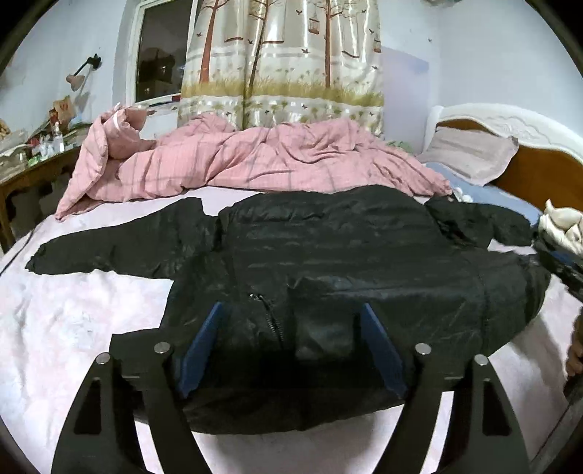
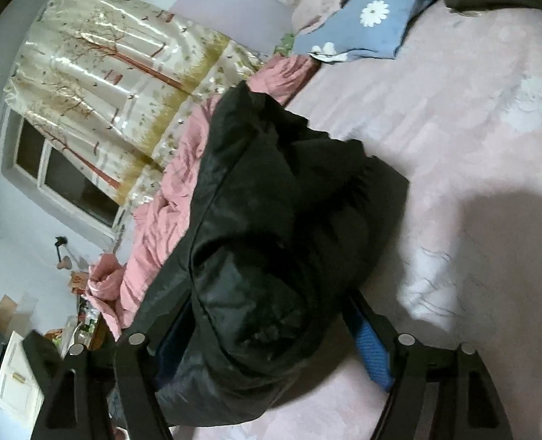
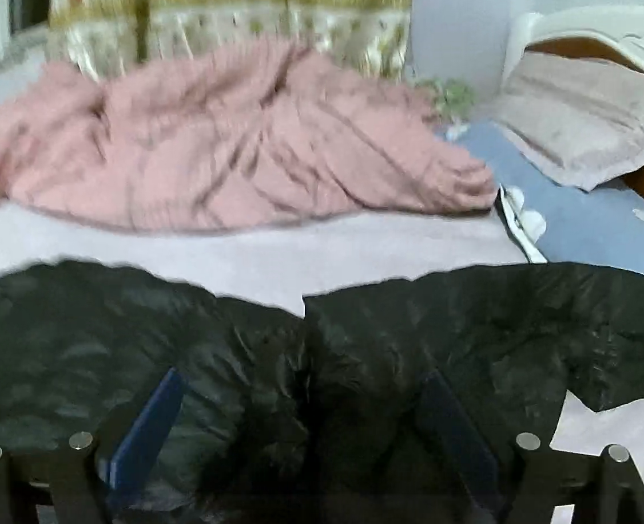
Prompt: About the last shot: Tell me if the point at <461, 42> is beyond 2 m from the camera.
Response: No

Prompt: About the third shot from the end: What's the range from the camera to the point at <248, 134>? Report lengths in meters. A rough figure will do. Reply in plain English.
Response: The point at <248, 134> sits 0.69 m from the camera.

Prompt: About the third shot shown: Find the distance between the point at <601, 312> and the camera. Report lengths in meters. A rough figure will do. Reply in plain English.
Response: From the lens, the point at <601, 312> is about 0.27 m away.

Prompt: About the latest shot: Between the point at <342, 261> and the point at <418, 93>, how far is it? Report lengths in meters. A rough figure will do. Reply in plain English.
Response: distance from the point at <418, 93> to the point at <342, 261> is roughly 0.79 m

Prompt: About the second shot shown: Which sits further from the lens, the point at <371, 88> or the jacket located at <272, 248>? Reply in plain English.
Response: Comparing the point at <371, 88> and the jacket located at <272, 248>, the more distant object is the point at <371, 88>.

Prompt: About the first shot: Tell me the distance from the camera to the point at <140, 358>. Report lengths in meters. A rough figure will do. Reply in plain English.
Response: The point at <140, 358> is at a depth of 0.06 m.

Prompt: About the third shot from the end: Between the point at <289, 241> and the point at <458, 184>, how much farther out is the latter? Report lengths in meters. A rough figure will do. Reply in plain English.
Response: From the viewpoint, the point at <458, 184> is farther than the point at <289, 241> by approximately 0.32 m.

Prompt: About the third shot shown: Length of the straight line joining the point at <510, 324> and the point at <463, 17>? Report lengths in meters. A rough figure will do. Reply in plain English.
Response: The distance separating the point at <510, 324> and the point at <463, 17> is roughly 1.16 m.

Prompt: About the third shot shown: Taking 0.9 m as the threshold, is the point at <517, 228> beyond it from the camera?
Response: No

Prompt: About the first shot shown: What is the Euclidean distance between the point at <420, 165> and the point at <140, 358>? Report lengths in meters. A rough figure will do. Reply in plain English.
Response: Going straight from the point at <420, 165> to the point at <140, 358> covers 0.84 m.

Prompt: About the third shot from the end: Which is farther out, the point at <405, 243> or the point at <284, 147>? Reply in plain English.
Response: From the camera's viewpoint, the farther of the point at <405, 243> and the point at <284, 147> is the point at <284, 147>.

